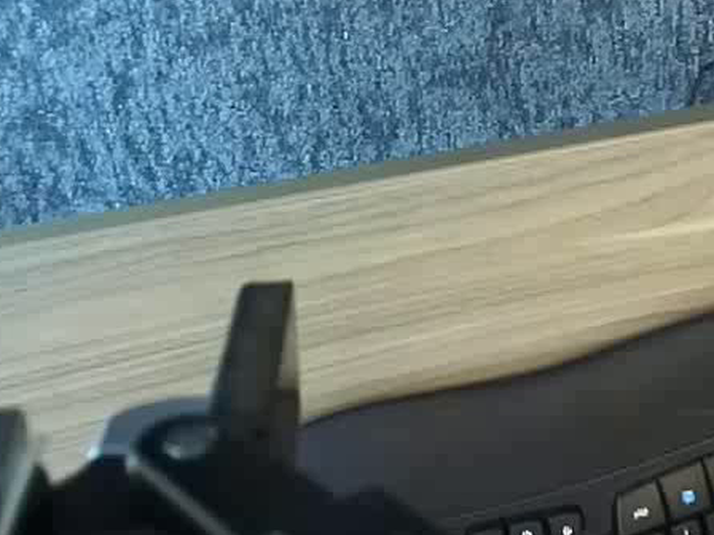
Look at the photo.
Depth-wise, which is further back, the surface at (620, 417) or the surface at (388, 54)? surface at (388, 54)
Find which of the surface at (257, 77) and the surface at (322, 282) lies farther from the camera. surface at (257, 77)
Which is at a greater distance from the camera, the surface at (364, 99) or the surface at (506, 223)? surface at (364, 99)
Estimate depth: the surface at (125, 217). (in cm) 54.3
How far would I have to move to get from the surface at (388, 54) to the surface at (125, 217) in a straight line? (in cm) 76.1
